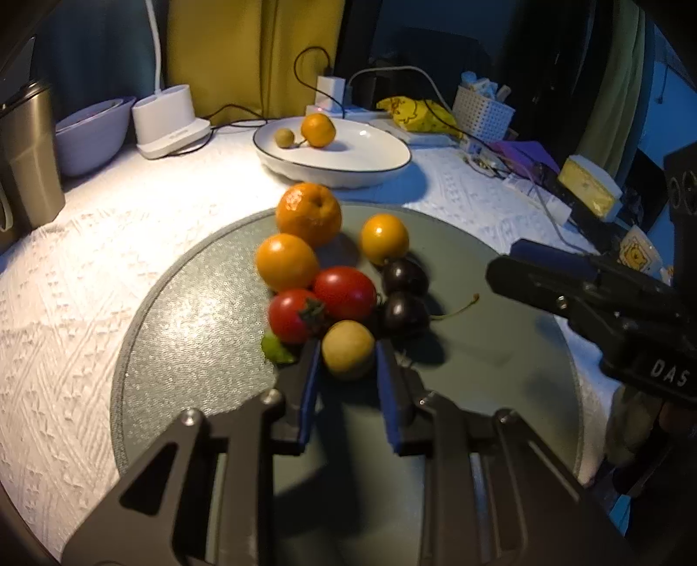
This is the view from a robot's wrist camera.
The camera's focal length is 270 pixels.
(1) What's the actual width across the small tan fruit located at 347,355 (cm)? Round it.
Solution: 2 centimetres
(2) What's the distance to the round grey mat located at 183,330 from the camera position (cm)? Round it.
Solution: 12 centimetres
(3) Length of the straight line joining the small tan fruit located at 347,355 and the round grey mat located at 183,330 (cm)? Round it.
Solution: 9 centimetres
